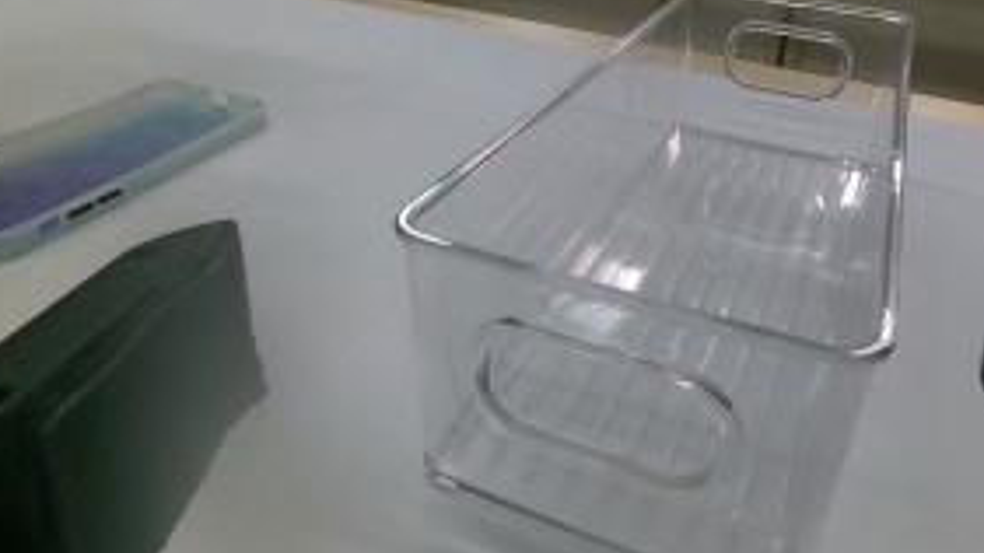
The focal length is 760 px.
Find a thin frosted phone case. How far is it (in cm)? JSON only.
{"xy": [12, 190], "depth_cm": 30.4}
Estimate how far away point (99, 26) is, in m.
0.495
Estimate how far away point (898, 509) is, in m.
0.190
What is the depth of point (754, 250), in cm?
29.0
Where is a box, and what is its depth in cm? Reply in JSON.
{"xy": [656, 243], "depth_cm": 29.1}
